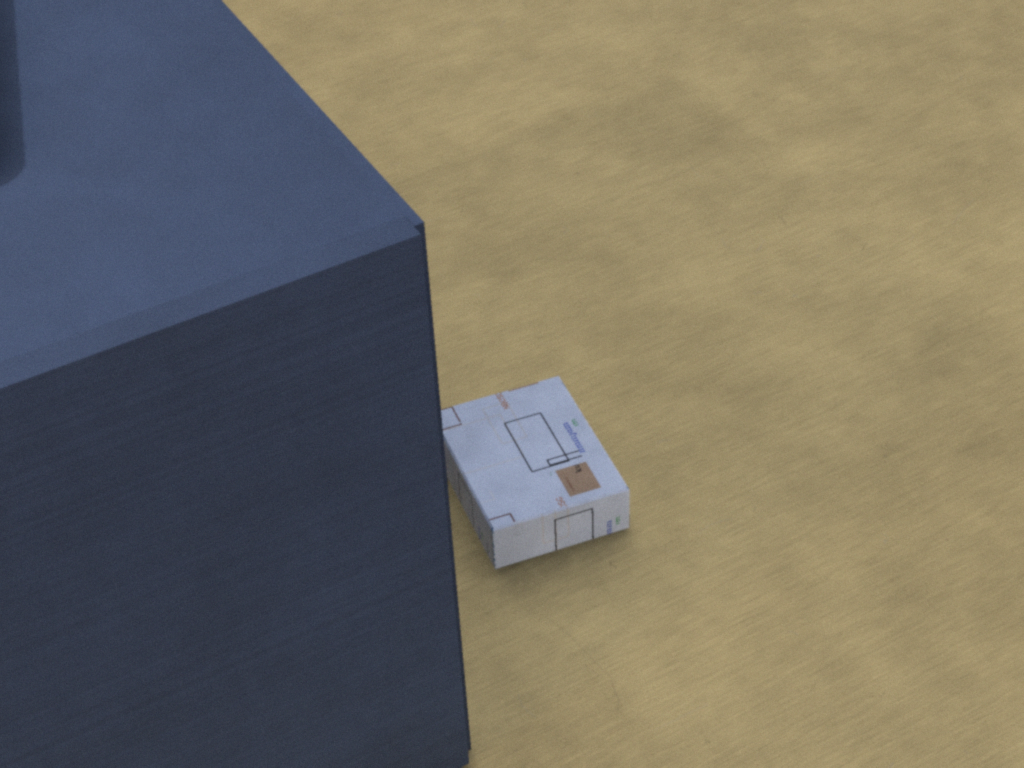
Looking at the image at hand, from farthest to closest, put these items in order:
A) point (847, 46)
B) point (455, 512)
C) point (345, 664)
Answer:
point (847, 46), point (455, 512), point (345, 664)

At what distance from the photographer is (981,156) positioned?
0.92 meters

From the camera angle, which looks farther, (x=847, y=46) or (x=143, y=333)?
(x=847, y=46)

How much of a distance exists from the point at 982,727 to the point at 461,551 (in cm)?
20.3

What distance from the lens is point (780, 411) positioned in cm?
79.0

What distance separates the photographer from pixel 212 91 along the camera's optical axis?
57.1 centimetres

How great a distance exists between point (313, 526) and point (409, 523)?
0.03 m

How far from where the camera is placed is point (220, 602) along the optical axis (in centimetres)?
55.5

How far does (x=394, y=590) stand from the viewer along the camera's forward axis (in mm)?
591

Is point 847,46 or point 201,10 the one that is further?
point 847,46

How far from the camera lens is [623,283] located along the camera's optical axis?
33.77 inches

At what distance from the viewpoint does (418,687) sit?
624 millimetres

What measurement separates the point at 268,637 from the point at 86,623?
6.2cm

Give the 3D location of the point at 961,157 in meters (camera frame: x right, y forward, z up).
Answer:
(0.214, 0.919, 0.108)

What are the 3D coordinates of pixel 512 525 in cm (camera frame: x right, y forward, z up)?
(0.0, 71.8, -5.3)

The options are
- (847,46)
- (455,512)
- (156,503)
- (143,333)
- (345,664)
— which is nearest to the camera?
(143,333)

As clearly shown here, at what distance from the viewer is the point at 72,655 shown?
53.7 centimetres

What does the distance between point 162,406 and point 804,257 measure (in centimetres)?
43.1

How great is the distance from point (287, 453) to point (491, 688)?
185mm

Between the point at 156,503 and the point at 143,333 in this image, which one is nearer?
the point at 143,333

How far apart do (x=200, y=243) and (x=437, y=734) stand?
210mm

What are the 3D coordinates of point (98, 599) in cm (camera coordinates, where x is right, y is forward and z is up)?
(-11.4, 53.0, -5.9)

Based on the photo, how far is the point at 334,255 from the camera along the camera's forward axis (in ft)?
1.67
